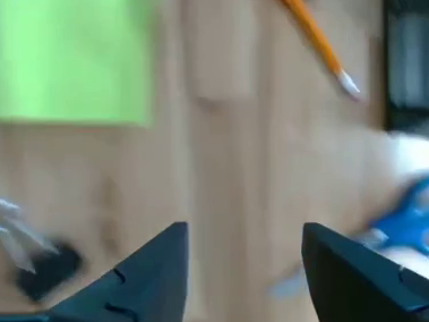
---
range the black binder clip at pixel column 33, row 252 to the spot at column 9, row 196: 3.2 centimeters
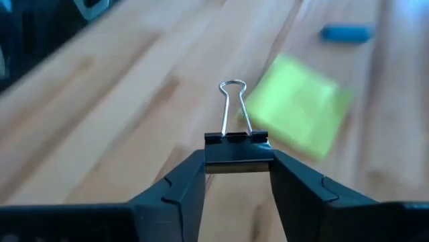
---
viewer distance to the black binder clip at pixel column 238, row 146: 10.5 centimeters
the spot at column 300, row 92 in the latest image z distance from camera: 19.0 centimeters
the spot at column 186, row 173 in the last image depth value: 7.7 centimeters
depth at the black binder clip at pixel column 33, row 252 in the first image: 19.3 centimeters
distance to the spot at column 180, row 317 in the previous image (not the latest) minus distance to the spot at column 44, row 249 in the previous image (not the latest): -10.3 centimeters
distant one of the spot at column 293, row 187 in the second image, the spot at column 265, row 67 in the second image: The spot at column 265, row 67 in the second image
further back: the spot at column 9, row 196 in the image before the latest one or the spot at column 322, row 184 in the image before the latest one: The spot at column 322, row 184 in the image before the latest one
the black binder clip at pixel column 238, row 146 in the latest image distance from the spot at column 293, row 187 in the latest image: 3.5 centimeters
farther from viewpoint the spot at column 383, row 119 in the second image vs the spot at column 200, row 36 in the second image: The spot at column 200, row 36 in the second image
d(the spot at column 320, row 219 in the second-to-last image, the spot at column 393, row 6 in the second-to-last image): 14.9 centimeters
